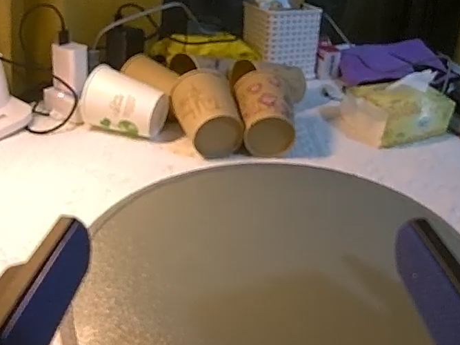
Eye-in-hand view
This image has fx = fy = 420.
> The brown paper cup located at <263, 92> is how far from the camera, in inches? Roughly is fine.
18 in.
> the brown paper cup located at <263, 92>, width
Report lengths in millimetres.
52 mm.
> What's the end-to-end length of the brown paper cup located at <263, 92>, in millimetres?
99 mm.
